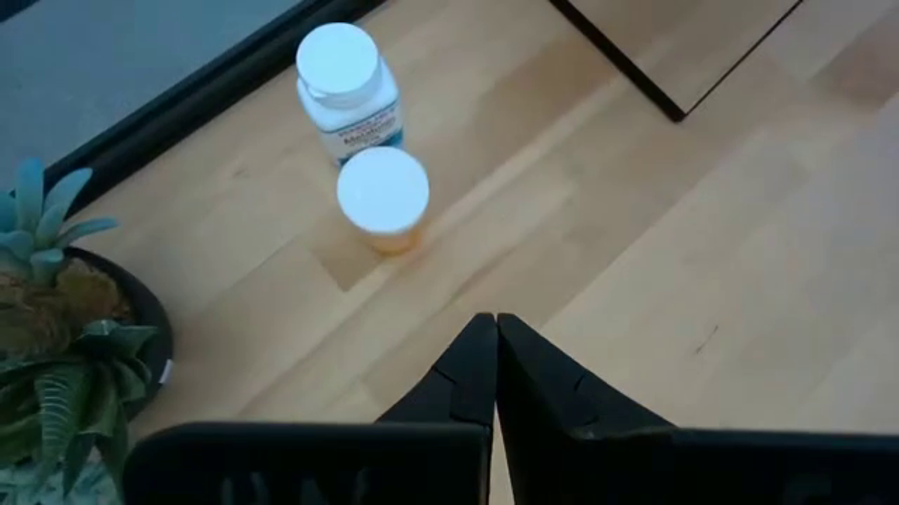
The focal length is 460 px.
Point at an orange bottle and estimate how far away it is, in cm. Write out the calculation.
Position in the image: (382, 197)
Endpoints: (353, 156), (419, 230)
Size in the image = sqrt((419 - 353)**2 + (230 - 156)**2) = 99 px
Physical size ~ 4.9 cm
Distance from the camera = focal length * physical size / size in the image = 460 * 4.9 / 99 = 22.8 cm
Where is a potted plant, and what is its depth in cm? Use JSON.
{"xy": [58, 323], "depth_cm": 18.0}
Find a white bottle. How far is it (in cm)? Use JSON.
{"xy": [344, 84], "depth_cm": 21.5}
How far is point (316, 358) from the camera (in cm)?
26.8
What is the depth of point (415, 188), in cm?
22.4
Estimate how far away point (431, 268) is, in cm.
28.2
